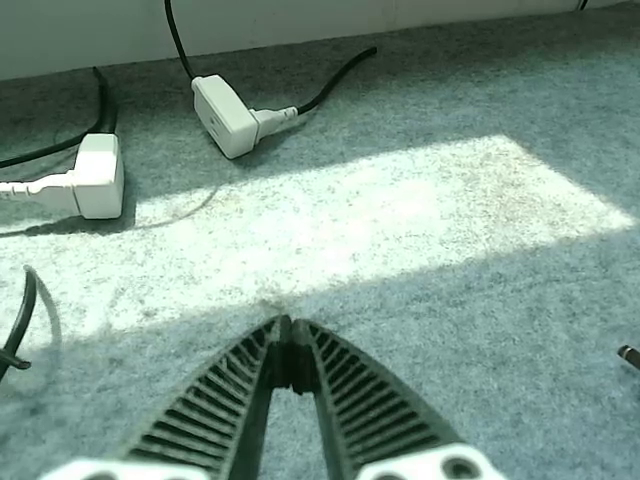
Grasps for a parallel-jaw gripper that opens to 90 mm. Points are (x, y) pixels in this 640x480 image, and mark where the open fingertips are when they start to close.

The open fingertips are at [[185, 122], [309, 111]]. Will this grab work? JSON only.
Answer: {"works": true}

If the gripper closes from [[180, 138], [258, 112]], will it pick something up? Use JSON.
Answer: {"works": true}

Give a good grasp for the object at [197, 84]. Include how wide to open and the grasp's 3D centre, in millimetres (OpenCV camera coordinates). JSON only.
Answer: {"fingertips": [[218, 173], [256, 104]], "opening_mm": 80, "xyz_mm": [-62, -71, 304]}

